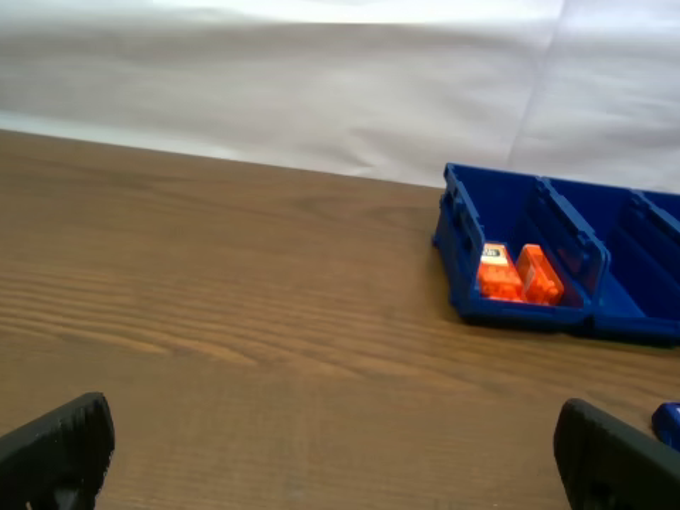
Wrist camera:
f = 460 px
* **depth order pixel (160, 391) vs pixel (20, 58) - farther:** pixel (20, 58)
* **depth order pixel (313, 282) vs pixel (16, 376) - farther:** pixel (313, 282)
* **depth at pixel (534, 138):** 56.5 centimetres
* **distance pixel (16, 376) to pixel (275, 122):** 39.3 centimetres
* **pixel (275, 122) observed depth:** 56.6 centimetres
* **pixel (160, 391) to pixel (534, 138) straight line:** 50.3 centimetres
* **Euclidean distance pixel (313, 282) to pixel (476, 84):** 31.2 centimetres
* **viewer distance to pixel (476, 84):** 53.2 centimetres
